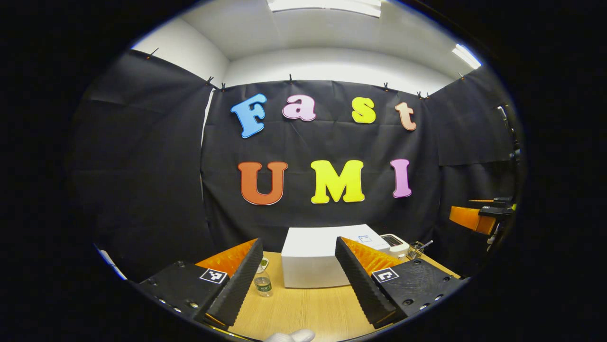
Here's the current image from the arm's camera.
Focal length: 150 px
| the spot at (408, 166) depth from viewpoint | 863mm |
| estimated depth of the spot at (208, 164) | 811mm |
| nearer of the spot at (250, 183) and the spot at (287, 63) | The spot at (250, 183) |
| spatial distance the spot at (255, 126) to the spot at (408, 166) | 1074mm |
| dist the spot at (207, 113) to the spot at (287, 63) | 844mm |
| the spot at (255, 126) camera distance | 894mm |
